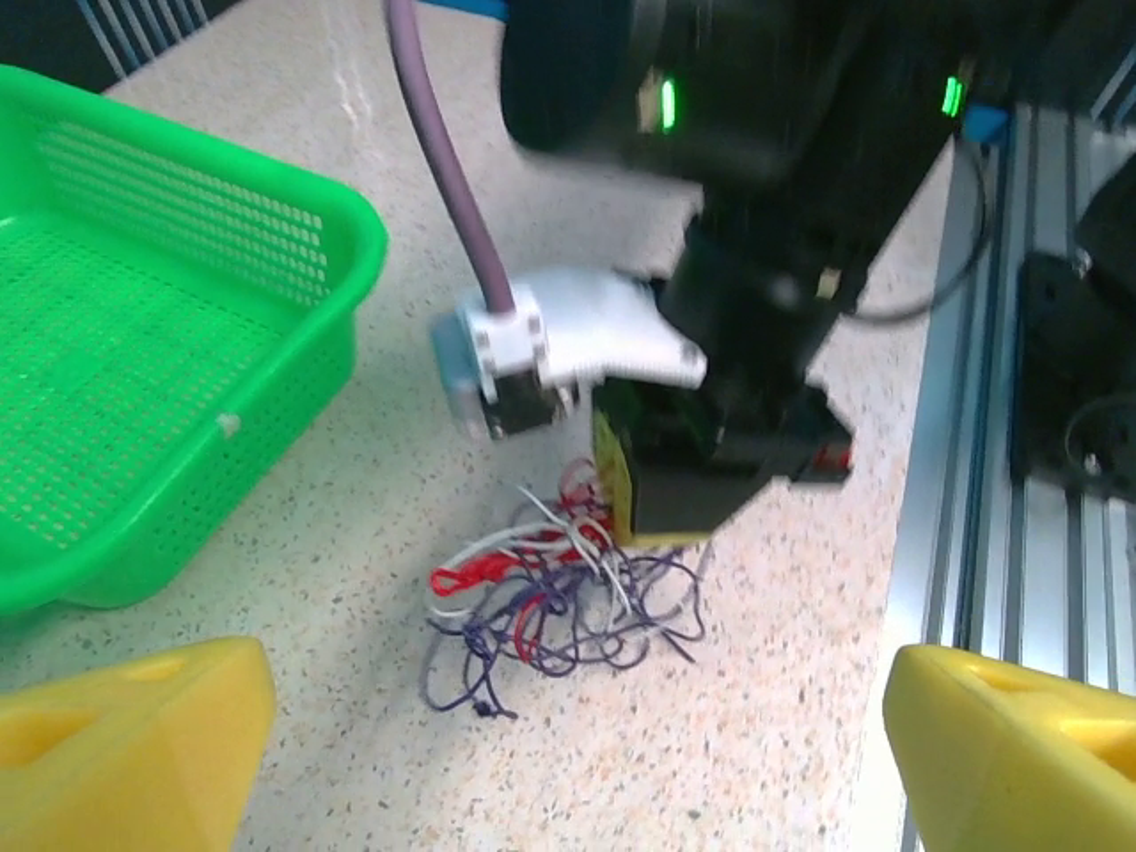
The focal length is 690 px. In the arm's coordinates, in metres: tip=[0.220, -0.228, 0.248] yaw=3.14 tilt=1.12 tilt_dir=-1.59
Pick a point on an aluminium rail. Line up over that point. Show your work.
Aluminium rail: at (986, 462)
Where the gripper would land: below the image
Offset right in the image ≈ 0.238 m
Offset up in the image ≈ 0.192 m
Image right, in the arm's axes = (cos(yaw), sin(yaw)) = (cos(3.14), sin(3.14)) = (-1.000, 0.002)
Image up, in the arm's axes = (-sin(yaw), cos(yaw)) = (-0.002, -1.000)
Move = offset right * image right + offset up * image up = 0.238 * (-1.000, 0.002) + 0.192 * (-0.002, -1.000) = (-0.238, -0.192) m
Goal = tip + move = (0.220, -0.228) + (-0.238, -0.192) = (-0.018, -0.420) m
Length of the move = sqrt((-0.238)^2 + (-0.192)^2) = 0.306 m
Lined up before moving (within 0.02 m)? 0.306 >= 0.02, so no
